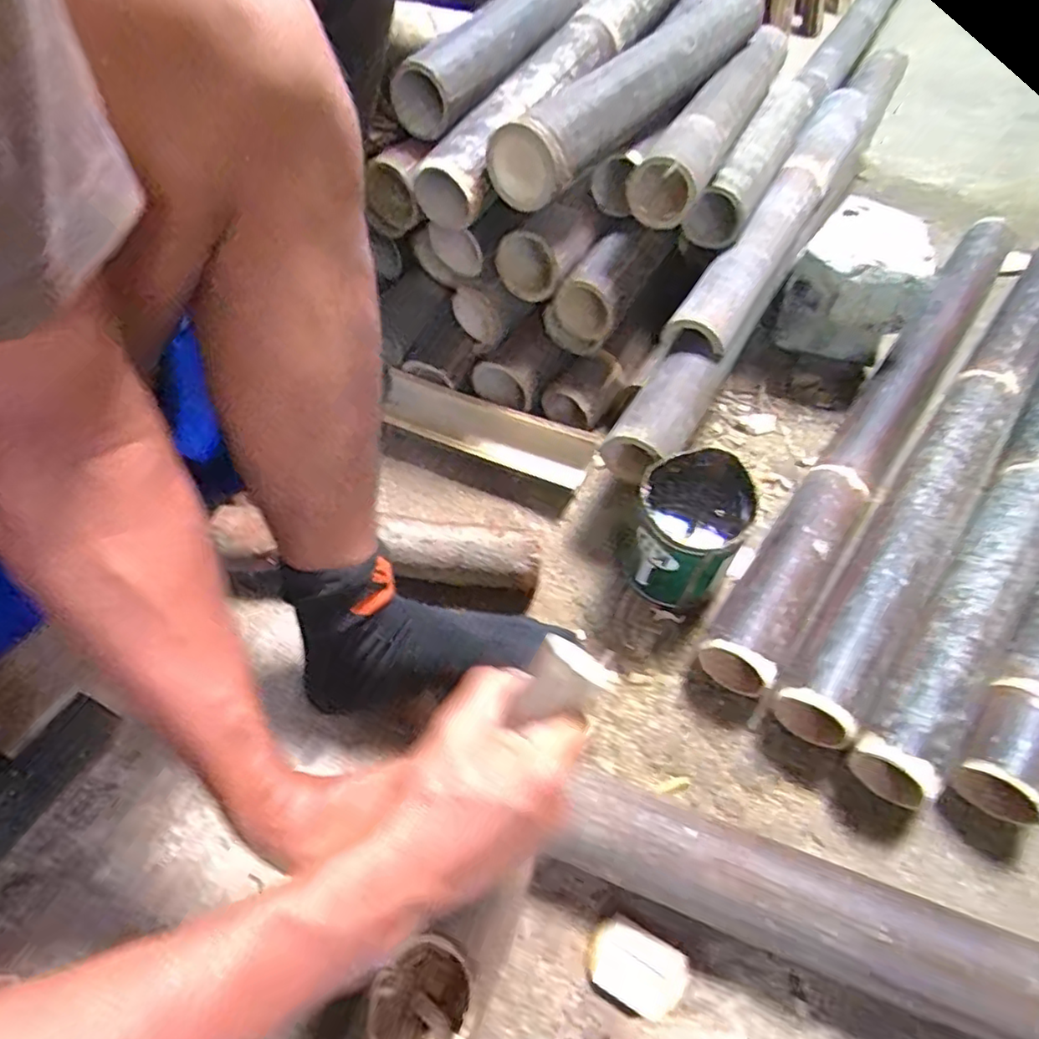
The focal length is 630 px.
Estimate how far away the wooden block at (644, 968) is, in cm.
43.3
